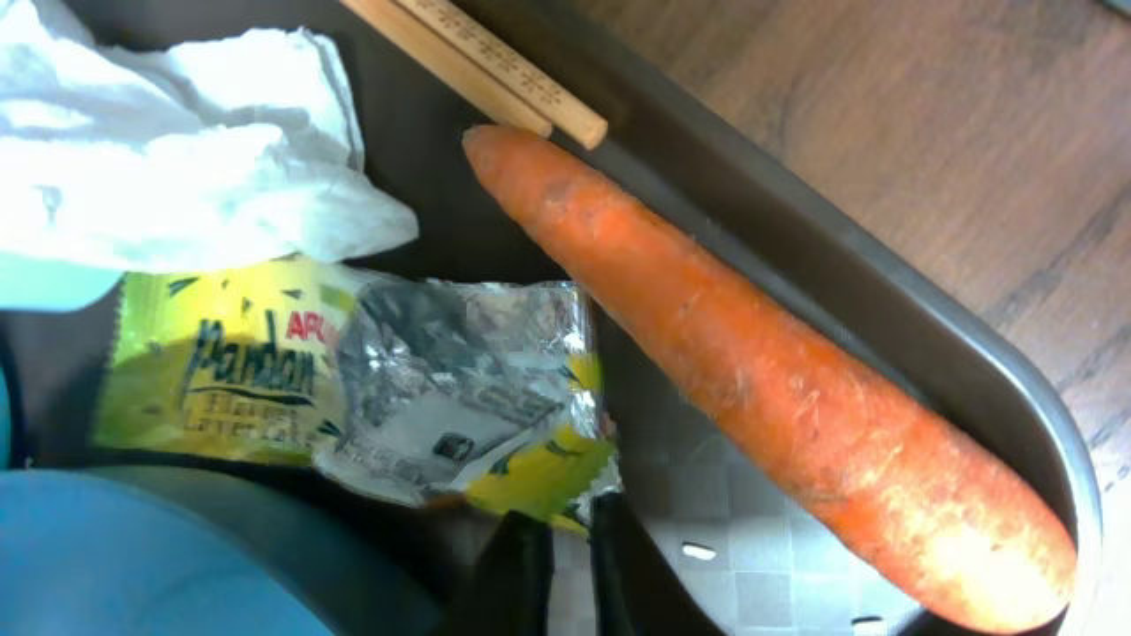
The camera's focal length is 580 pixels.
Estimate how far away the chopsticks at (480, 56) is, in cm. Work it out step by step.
Real size: about 1.4 cm
Opposite edges: (456, 90), (495, 38)
Size in pixels = sqrt((495 - 456)^2 + (90 - 38)^2) = 65 px
Distance from the camera = focal length * real size / size in pixels = 580 * 1.4 / 65 = 12.5 cm
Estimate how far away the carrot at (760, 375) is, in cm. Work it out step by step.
Real size: about 2.4 cm
Opposite edges: (721, 428), (801, 322)
Size in pixels = sqrt((801 - 721)^2 + (428 - 322)^2) = 133 px
Distance from the camera = focal length * real size / size in pixels = 580 * 2.4 / 133 = 10.5 cm
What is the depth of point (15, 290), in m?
0.150
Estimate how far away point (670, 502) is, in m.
0.129
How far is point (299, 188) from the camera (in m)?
0.130
